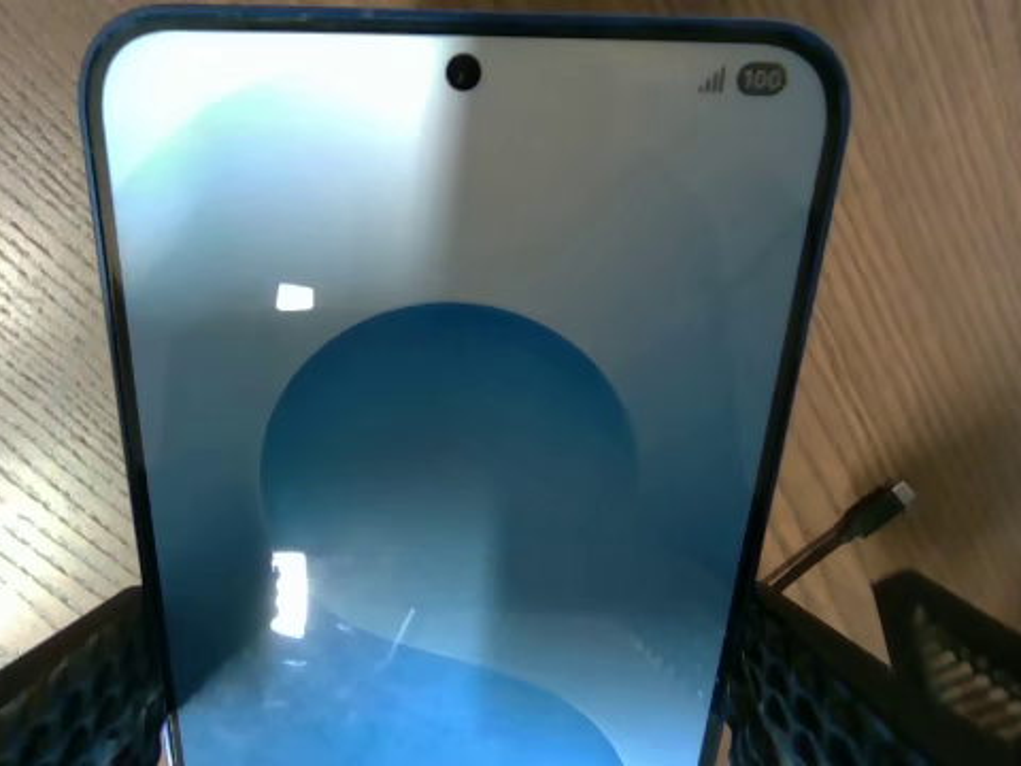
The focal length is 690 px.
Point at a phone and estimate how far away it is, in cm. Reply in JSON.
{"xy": [460, 222], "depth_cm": 7.1}
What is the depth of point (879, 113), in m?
0.235
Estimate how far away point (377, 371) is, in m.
0.077
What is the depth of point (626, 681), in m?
0.090
